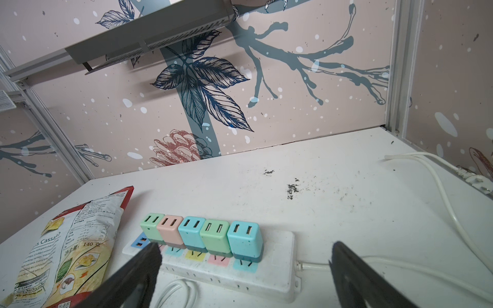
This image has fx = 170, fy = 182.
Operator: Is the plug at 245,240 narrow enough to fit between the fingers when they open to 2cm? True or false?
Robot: false
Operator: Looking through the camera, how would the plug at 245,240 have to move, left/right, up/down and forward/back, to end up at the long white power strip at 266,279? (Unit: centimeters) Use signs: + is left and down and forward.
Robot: -2.5, 4.4, -0.4
